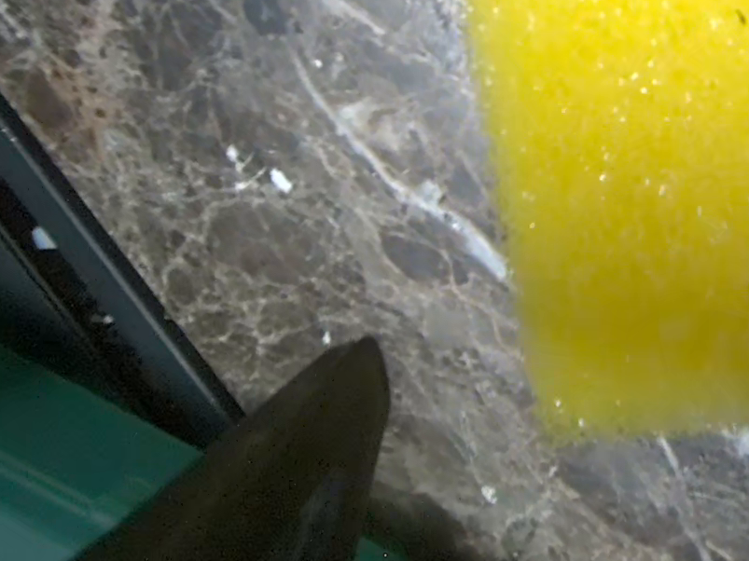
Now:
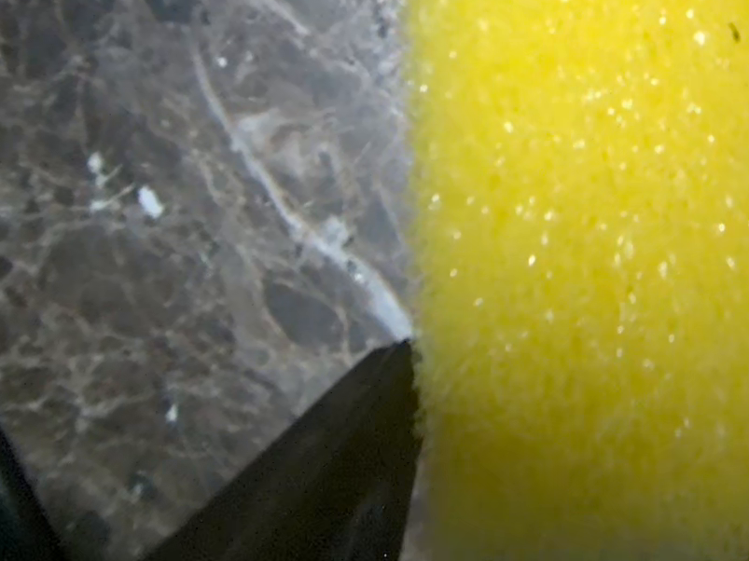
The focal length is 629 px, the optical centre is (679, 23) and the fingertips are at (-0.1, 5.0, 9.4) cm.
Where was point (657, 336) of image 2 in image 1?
[699, 262]
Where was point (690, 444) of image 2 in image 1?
[732, 341]
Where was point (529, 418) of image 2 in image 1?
[604, 328]
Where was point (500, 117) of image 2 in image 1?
[554, 102]
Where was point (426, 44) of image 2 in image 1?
[487, 48]
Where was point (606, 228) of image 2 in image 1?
[650, 183]
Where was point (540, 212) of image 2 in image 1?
[595, 175]
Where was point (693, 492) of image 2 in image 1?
[736, 375]
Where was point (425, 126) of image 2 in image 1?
[495, 114]
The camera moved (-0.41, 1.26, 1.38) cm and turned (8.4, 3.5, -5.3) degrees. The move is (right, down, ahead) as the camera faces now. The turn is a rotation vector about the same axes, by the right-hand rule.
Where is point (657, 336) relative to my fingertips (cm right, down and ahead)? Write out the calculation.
Same point in image 1: (699, 262)
Lens distortion: small
Without the rotation = (699, 262) rotated by (-8.4, -3.5, 5.3) degrees = (632, 374)
Disparity in y = 374 − 336 = 38 px
Pixels from centre = 374 − 23 = 351 px
Depth = (focal length × move down − pixels from centre × move ahead) ÷ disparity = (629 × 1.26 − 351 × 1.38) ÷ 38 = (792.54 − 484.38) ÷ 38 = 308.16 ÷ 38 = 8.1 cm
Right of the camera ≈ -0.3 cm
Down from the camera ≈ 3.8 cm
Offset = (right, down, depth) − fingertips = (-0.3, 3.8, 8.1) − (-0.1, 5.0, 9.4) = (-0.2, -1.2, -1.3) cm
If I closed now, would that point be between the fingertips? maybe
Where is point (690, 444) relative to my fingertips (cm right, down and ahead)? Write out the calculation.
Same point in image 1: (732, 341)
Lens distortion: small
Without the rotation = (732, 341) rotated by (-8.4, -3.5, 5.3) degrees = (660, 468)
Disparity in x = 660 − 690 = -30 px
Pixels from centre = 660 − 679 = -19 px
Depth = (focal length × move right − pixels from centre × move ahead) ÷ disparity = (629 × (-0.41) − (-19) × 1.38) ÷ (-30) = (-257.89 − (-26.22)) ÷ (-30) = -231.67 ÷ (-30) = 7.7 cm
Right of the camera ≈ 0.1 cm
Down from the camera ≈ 4.8 cm
Offset = (right, down, depth) − fingertips = (0.1, 4.8, 7.7) − (-0.1, 5.0, 9.4) = (0.2, -0.2, -1.7) cm
If I closed now, would that point be between the fingertips? yes
